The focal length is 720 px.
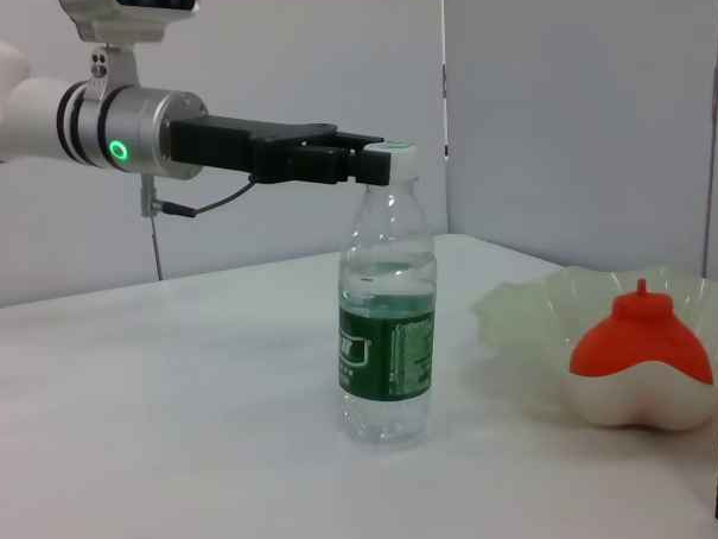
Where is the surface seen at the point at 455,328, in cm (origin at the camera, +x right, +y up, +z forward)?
(8.9, -5.5, 66.6)

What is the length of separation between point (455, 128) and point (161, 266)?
0.429 meters

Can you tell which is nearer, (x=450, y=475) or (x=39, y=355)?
(x=450, y=475)

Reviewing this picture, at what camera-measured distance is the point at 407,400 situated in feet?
1.480

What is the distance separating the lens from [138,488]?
1.416ft

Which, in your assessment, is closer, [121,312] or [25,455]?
[25,455]

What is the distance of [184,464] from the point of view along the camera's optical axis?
0.455 m

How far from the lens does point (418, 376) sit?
1.478 feet

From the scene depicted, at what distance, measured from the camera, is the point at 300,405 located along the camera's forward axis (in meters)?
0.525

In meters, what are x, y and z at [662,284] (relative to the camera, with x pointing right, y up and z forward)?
(0.241, -0.012, 0.575)

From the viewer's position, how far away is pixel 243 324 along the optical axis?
711 mm

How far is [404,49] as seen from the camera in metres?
0.948

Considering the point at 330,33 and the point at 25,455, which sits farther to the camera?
the point at 330,33

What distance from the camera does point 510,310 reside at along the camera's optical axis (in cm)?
55.5

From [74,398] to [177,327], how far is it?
0.164 meters

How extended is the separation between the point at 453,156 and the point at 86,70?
47.7cm

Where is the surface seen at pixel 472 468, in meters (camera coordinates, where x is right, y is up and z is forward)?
(0.067, -0.118, 0.426)

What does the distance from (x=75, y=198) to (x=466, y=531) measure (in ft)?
2.115

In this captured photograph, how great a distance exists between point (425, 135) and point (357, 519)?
0.694 m

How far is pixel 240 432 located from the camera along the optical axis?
0.491m

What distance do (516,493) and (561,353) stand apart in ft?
0.622

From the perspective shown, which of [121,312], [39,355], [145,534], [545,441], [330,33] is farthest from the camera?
[330,33]

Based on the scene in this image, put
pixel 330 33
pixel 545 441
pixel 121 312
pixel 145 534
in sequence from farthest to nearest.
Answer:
pixel 330 33, pixel 121 312, pixel 545 441, pixel 145 534
